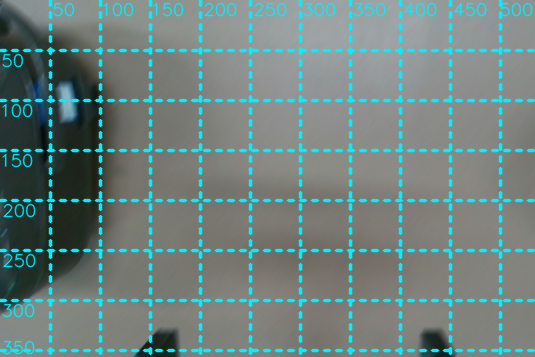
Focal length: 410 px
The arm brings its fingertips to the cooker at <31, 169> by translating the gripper 12.7 inches to the left, 2.1 inches up and 11.8 inches forward.
